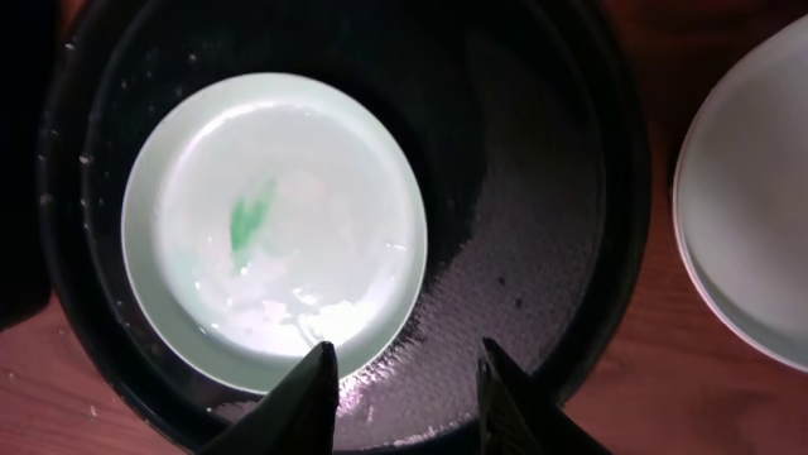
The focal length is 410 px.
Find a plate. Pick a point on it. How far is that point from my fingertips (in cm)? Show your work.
Where the fingertips would meet: pixel (399, 376), depth ≈ 9.5 cm
Plate: pixel (274, 228), depth ≈ 25.1 cm
Ahead = object depth − fingertip depth = 25.1 − 9.5 = 15.6 cm
Right of the fingertips ≈ -7.7 cm
Down from the fingertips ≈ -3.3 cm
Total distance = √(ahead² + right² + down²) = √(15.6² + (-7.7)² + (-3.3)²) = 17.7 cm
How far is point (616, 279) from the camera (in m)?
0.221
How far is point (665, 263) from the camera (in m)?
0.228
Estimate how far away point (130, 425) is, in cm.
28.6
